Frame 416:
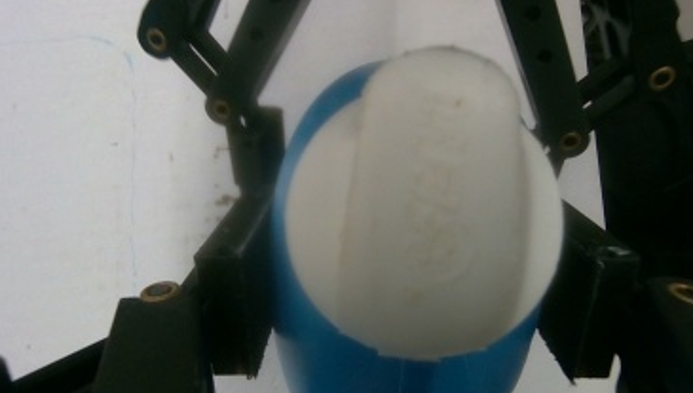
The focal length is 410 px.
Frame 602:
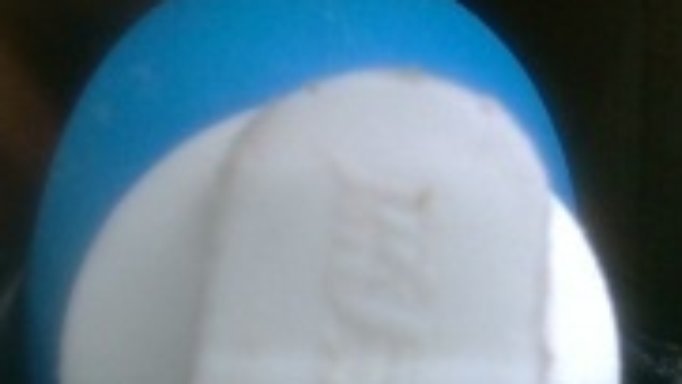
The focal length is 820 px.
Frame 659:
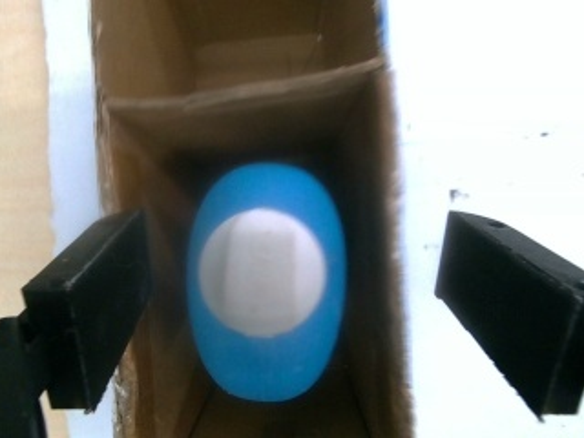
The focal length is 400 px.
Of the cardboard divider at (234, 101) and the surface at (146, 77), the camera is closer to the cardboard divider at (234, 101).
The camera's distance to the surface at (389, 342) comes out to 0.133 m.
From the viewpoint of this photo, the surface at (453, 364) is 0.291 m away.
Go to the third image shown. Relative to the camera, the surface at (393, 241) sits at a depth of 0.130 m.
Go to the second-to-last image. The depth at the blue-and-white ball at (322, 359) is 0.064 m.
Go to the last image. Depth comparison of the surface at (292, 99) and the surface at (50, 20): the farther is the surface at (50, 20).
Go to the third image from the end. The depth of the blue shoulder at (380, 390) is 0.076 m.
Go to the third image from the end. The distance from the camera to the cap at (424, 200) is 0.062 m.
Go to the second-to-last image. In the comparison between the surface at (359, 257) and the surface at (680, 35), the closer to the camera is the surface at (359, 257).
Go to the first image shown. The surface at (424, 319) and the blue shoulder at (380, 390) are 0.020 m apart.
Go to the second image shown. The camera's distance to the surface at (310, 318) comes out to 0.064 m.
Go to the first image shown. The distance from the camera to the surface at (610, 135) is 0.383 m.
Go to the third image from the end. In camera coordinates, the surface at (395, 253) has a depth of 0.063 m.
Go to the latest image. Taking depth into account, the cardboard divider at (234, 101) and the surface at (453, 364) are 0.248 m apart.
